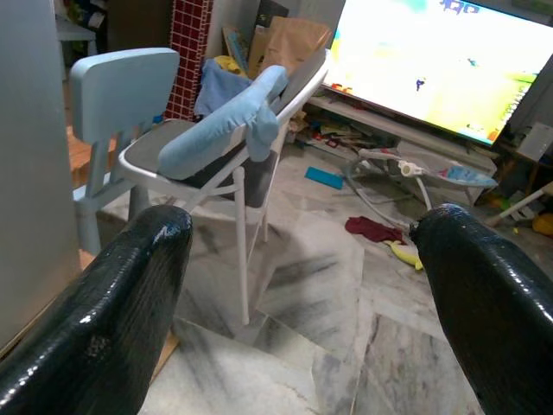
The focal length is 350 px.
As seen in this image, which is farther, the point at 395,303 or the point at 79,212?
the point at 395,303

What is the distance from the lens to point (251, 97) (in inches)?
28.54

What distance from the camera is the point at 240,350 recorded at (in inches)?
37.39

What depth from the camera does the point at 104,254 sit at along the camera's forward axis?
0.222ft

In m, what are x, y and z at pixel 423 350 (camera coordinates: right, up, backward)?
(0.470, -0.475, -1.110)

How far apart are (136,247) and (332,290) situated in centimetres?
121.7

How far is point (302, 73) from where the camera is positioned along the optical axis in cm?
85.3

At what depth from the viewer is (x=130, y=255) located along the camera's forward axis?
6.8 cm

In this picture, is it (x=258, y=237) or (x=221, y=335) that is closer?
(x=221, y=335)

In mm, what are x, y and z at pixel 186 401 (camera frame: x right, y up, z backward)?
(-212, -466, -811)

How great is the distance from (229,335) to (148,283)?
0.981 metres

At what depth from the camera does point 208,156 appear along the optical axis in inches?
27.97

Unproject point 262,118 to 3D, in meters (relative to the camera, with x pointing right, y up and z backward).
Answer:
(-0.029, 0.166, -0.690)

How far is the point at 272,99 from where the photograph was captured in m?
0.821

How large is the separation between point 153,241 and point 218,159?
2.380 ft

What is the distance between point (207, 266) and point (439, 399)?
0.793 metres

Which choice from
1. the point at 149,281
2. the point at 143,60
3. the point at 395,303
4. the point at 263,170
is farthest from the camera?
the point at 395,303

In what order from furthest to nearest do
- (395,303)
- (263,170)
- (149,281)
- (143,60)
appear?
(395,303) > (263,170) > (143,60) > (149,281)

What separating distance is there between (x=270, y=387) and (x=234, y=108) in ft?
2.266

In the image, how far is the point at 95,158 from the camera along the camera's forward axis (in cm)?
82.5

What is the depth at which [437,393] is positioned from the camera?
0.993 m

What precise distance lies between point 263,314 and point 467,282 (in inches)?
41.22

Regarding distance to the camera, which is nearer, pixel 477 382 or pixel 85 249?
pixel 477 382
